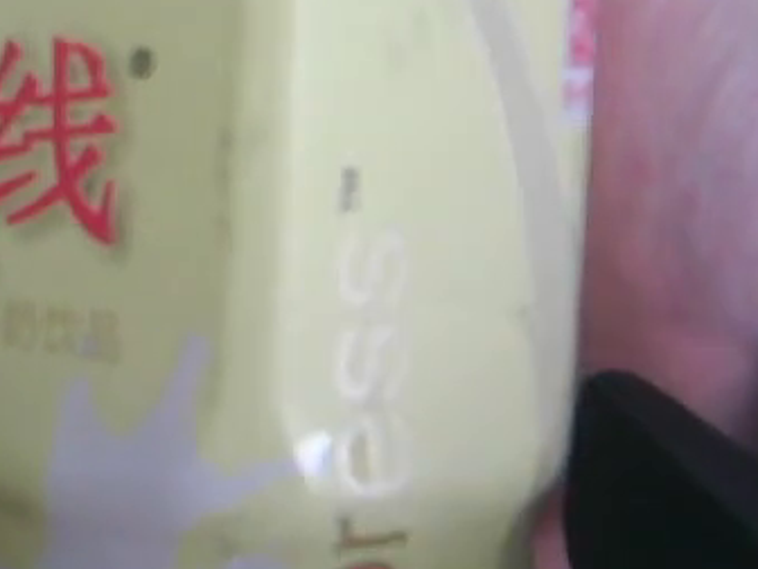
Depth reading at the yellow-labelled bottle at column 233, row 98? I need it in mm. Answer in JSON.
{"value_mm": 77}
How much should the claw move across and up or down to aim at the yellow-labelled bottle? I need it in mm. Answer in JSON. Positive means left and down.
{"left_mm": 2, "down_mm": -50}
